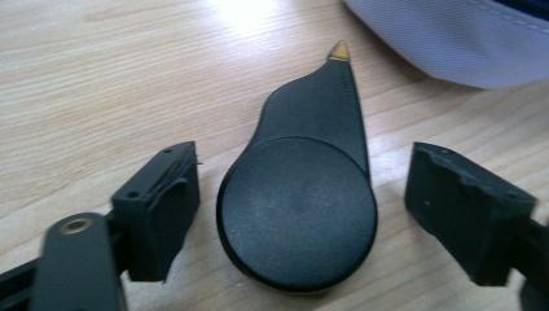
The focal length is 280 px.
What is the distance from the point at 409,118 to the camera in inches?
4.61

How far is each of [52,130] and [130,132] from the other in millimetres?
33

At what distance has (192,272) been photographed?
0.093 m

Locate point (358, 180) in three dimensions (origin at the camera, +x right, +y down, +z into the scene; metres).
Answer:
(0.023, 0.007, 0.077)

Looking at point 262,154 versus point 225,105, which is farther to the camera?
point 225,105

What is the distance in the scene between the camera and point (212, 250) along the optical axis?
0.313 ft

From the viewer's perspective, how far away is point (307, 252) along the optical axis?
7.3cm

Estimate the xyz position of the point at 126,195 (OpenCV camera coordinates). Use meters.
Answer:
(-0.033, 0.009, 0.062)

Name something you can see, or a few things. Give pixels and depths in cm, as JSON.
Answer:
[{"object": "case", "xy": [453, 39], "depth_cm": 9.6}]

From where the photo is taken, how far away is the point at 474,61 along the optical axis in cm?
9.6

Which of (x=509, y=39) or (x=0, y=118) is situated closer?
(x=509, y=39)

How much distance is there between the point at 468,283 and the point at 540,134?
2.80 inches

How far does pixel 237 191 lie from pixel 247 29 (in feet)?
0.319

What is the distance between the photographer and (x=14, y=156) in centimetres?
11.1

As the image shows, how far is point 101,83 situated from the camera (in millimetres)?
127

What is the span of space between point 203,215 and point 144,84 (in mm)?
68

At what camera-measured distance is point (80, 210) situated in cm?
10.2

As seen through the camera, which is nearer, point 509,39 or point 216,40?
point 509,39
